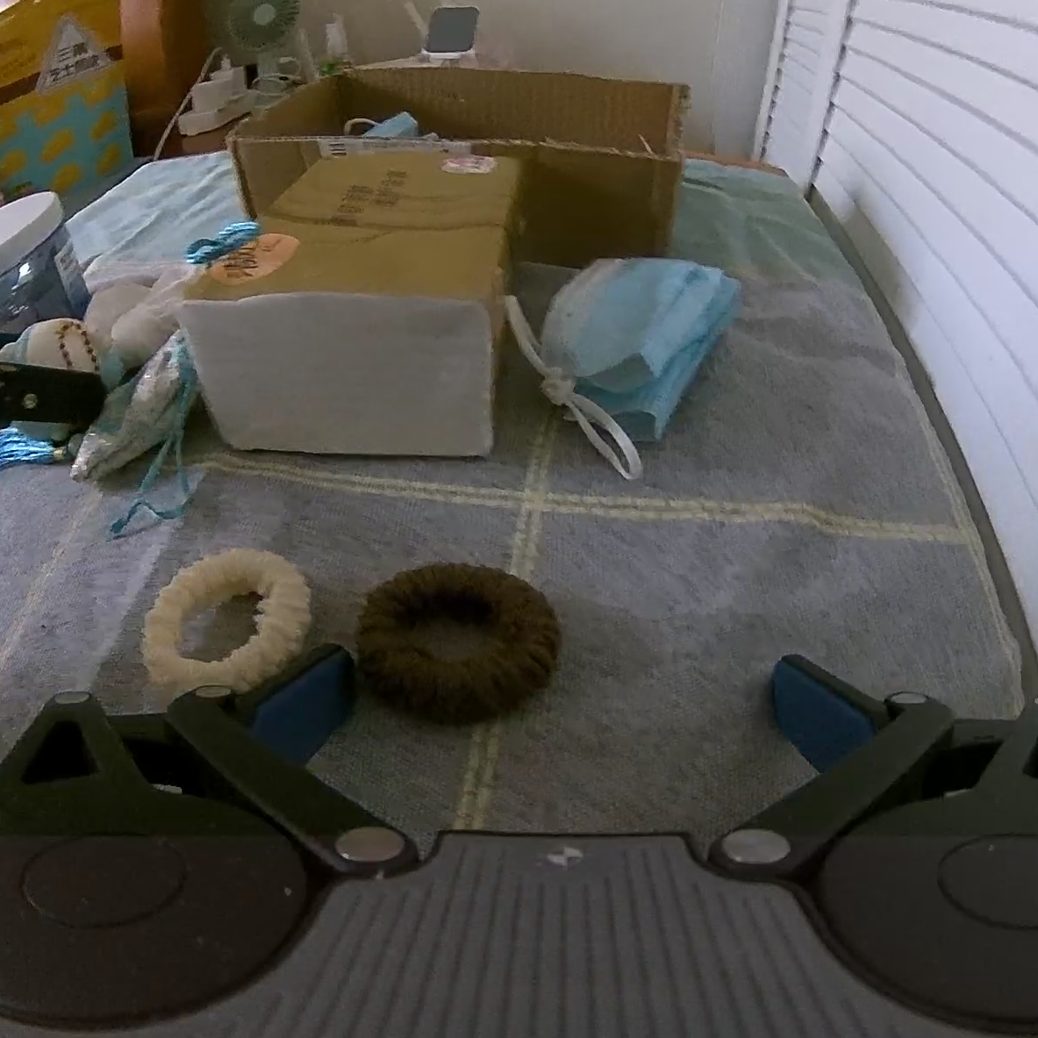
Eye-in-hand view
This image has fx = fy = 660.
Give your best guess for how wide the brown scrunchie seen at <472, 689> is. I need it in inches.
2 inches

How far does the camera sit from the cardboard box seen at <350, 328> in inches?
7 inches

